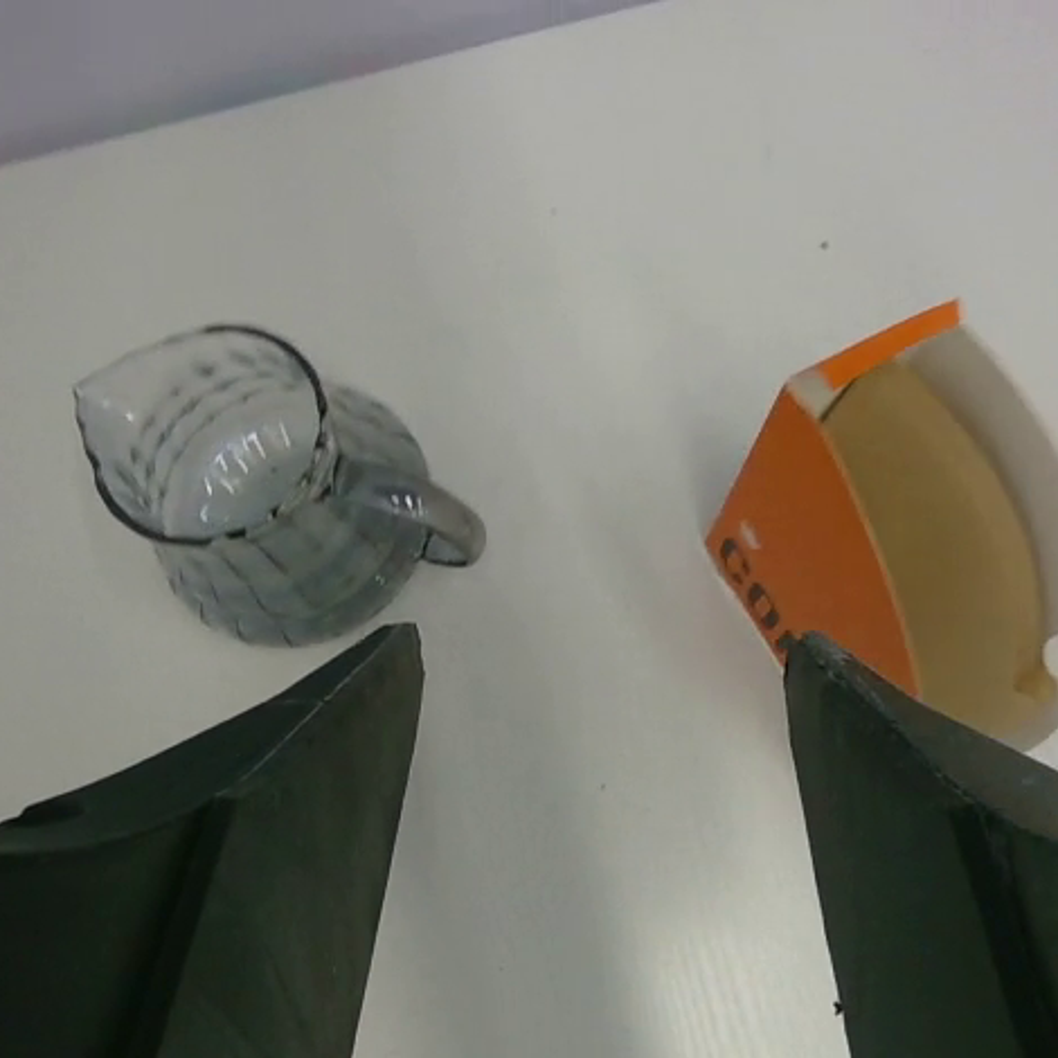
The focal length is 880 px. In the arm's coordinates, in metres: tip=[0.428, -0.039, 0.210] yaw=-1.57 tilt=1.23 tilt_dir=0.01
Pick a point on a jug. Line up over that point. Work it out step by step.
Jug: at (327, 482)
Where the gripper would land: (628, 775)
Error right in the picture ≈ -0.094 m
Error up in the picture ≈ 0.083 m
Picture right, in the arm's axes = (cos(yaw), sin(yaw)) = (cos(-1.57), sin(-1.57)) = (0.001, -1.000)
Picture up, in the arm's axes = (-sin(yaw), cos(yaw)) = (1.000, 0.001)
Move = error right * picture right + error up * picture up = -0.094 * (0.001, -1.000) + 0.083 * (1.000, 0.001) = (0.083, 0.094) m
New position = tip + move = (0.428, -0.039) + (0.083, 0.094) = (0.511, 0.055) m
Distance to move = sqrt(0.083^2 + 0.094^2) = 0.125 m
Lined up already (within 0.02 m)? 0.125 >= 0.02, so no
